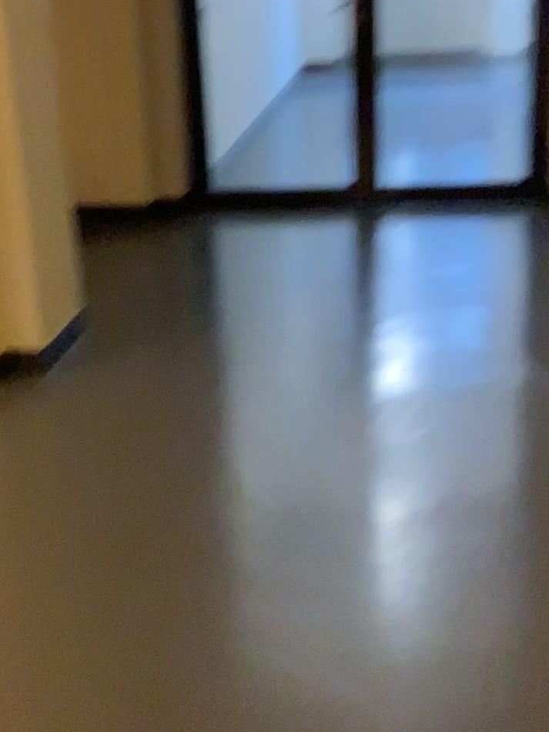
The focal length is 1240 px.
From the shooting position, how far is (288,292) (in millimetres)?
4598

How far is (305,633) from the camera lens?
8.44 feet

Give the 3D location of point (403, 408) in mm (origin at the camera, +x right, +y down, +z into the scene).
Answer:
(384, 127, 3684)

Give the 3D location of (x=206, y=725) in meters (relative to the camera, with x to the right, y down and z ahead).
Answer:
(-0.12, 0.67, 2.27)

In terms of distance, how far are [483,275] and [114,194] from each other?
143cm

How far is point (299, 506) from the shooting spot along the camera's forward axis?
316 cm

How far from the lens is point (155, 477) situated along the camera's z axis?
3392mm

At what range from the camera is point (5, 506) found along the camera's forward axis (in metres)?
3.29

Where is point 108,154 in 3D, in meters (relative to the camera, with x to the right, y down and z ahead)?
(-0.59, -0.76, 4.43)

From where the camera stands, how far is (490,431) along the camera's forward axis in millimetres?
3520

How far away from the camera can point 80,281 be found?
4.80m

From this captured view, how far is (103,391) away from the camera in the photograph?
4000 mm

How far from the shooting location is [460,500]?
3.12 meters
